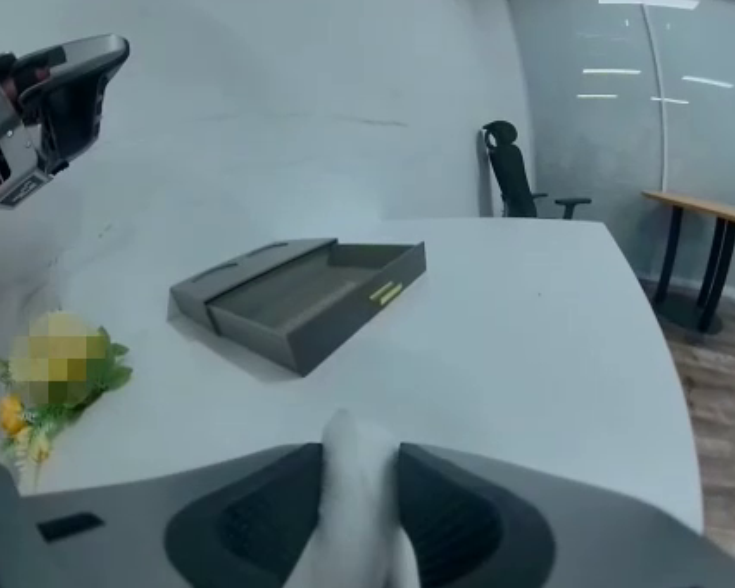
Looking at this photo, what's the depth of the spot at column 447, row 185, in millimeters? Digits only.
1188
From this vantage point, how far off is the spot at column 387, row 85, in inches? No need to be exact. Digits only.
30
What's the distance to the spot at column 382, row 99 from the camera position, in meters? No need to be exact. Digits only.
0.74
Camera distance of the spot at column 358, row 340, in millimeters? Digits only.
233
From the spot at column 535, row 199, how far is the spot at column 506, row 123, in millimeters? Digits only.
899
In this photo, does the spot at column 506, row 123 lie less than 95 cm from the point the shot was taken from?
no
